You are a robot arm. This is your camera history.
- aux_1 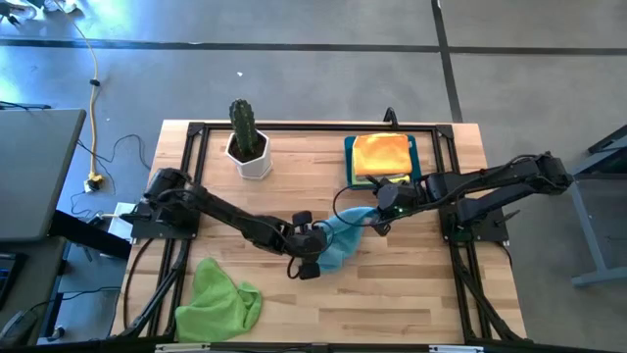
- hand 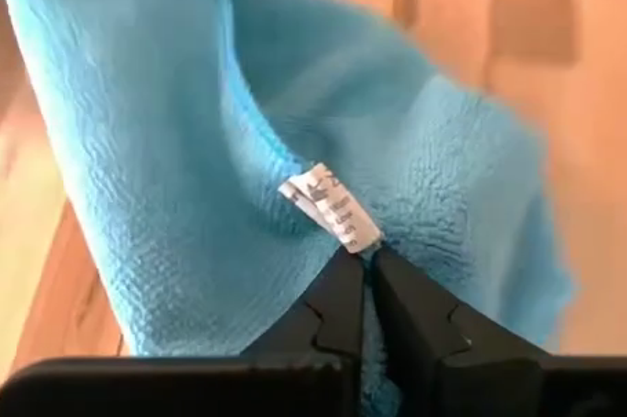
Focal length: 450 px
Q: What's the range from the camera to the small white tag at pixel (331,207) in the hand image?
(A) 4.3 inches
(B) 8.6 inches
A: (A)
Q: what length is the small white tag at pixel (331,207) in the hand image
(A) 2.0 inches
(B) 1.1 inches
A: (B)
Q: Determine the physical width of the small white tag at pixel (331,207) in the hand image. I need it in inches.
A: 0.4 inches.
